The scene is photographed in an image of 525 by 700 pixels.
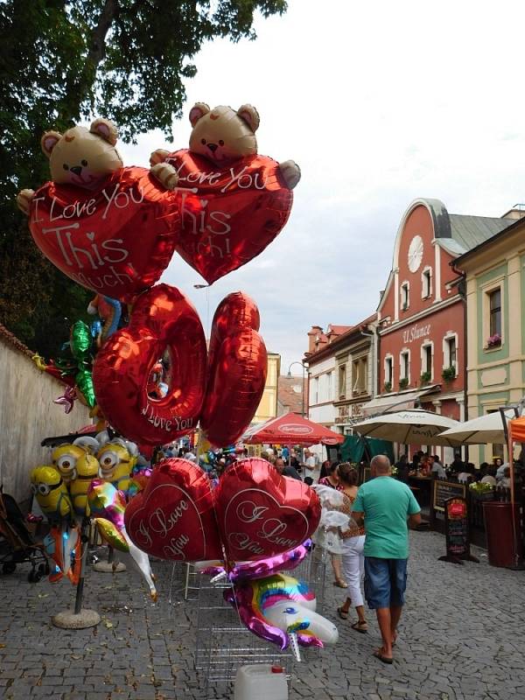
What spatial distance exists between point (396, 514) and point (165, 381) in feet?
8.19

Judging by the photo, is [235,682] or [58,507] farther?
[58,507]

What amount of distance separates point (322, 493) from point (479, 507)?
6.00 metres

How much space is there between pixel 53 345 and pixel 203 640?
51.1 ft

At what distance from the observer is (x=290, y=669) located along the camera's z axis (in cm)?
409

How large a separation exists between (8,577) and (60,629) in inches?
87.7

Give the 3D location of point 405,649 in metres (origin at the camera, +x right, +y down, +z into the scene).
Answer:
(1.26, 2.63, 5.29)

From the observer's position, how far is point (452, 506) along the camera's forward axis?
30.6 feet

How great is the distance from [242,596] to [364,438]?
1661cm

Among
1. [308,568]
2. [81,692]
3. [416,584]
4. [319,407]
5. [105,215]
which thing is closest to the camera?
[105,215]

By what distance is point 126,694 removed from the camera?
418 centimetres

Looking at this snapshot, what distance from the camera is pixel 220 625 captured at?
4.66m

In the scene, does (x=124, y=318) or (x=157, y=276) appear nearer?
(x=157, y=276)

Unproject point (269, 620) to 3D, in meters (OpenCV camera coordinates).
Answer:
(0.04, 1.55, 3.45)

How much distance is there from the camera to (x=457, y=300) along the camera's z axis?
21.5 meters

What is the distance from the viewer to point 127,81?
13312 mm

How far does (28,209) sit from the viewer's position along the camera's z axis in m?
3.30

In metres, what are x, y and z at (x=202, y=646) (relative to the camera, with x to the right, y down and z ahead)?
(-0.47, 2.33, 4.73)

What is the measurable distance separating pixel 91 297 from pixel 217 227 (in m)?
12.3

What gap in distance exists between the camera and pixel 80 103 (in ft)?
34.8

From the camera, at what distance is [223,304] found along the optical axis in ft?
11.6

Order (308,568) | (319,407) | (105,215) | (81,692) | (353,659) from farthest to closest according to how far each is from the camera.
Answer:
1. (319,407)
2. (308,568)
3. (353,659)
4. (81,692)
5. (105,215)

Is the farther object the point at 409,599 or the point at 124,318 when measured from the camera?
the point at 409,599
